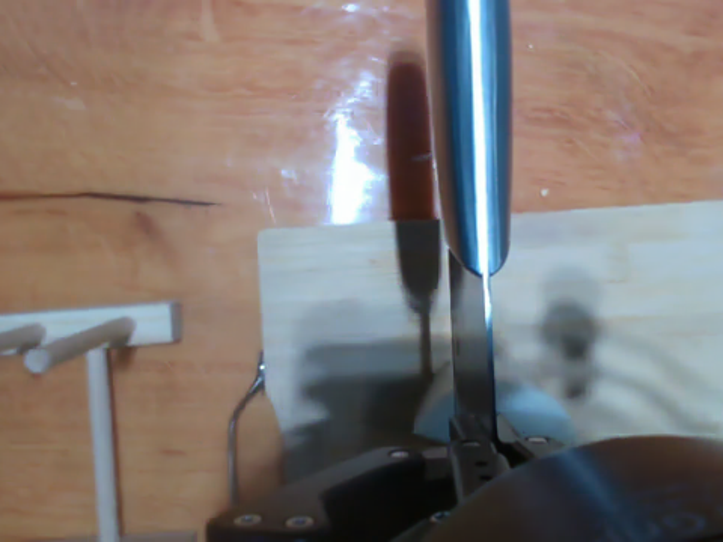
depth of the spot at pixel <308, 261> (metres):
0.331
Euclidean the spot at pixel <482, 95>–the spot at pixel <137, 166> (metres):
0.225
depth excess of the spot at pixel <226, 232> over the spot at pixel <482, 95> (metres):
0.175
